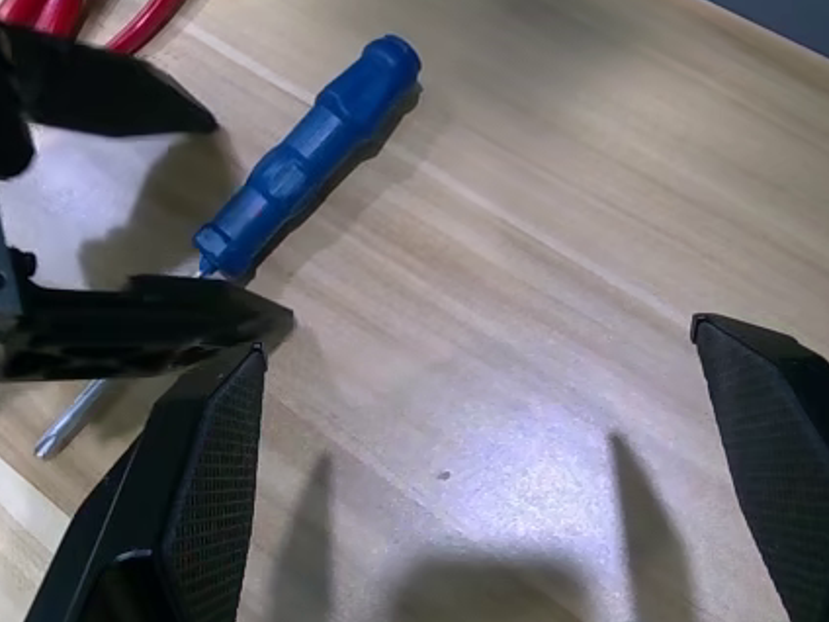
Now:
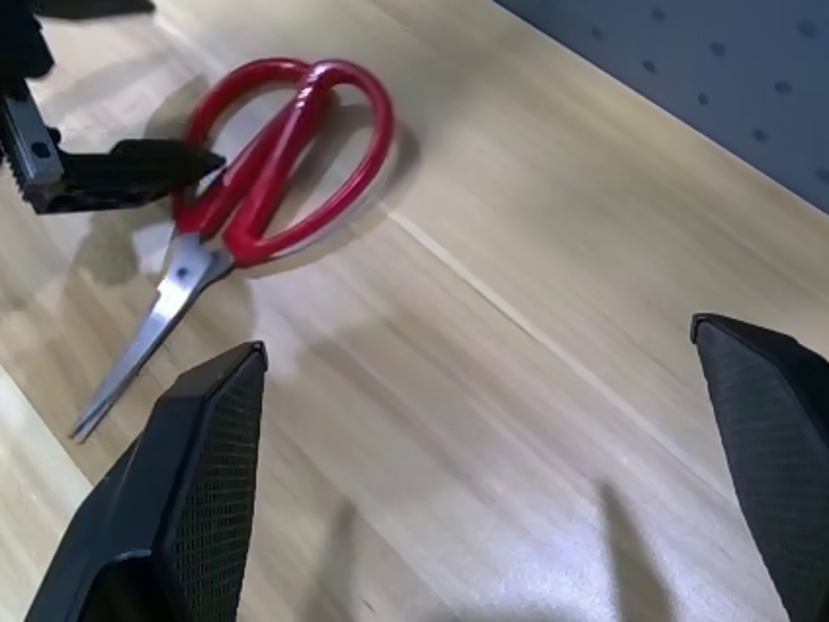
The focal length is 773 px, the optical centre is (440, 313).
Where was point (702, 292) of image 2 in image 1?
[534, 60]
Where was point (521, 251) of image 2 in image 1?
[342, 44]
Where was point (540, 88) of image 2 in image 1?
out of view
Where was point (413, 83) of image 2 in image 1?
out of view
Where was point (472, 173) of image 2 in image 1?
out of view
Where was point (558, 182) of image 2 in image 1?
out of view
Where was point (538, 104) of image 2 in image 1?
out of view
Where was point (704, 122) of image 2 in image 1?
out of view
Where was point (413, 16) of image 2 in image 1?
out of view
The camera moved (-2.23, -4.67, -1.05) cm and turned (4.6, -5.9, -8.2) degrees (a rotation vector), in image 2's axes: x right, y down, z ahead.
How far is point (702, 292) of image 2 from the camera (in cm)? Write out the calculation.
Same point in image 1: (534, 60)
Lens distortion: small
Corrected for the turn = (534, 60) rotated by (-4.6, 5.9, 8.2) degrees = (644, 144)
Parallax in y = 144 − 292 = -148 px
Pixels from centre = 144 − 313 = -169 px
Depth = (focal length × move down − pixels from centre × move ahead) ÷ parallax = (773 × (-4.67) − (-169) × (-1.05)) ÷ (-148) = (-3609.91 − 177.45) ÷ (-148) = -3787.36 ÷ (-148) = 25.6 cm
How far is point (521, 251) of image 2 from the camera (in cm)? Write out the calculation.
Same point in image 1: (342, 44)
Lens distortion: small
Corrected for the turn = (342, 44) rotated by (-4.6, 5.9, 8.2) degrees = (457, 108)
Parallax in y = 108 − 251 = -143 px
Pixels from centre = 108 − 313 = -205 px
Depth = (focal length × move down − pixels from centre × move ahead) ÷ parallax = (773 × (-4.67) − (-205) × (-1.05)) ÷ (-143) = (-3609.91 − 215.25) ÷ (-143) = -3825.16 ÷ (-143) = 26.7 cm
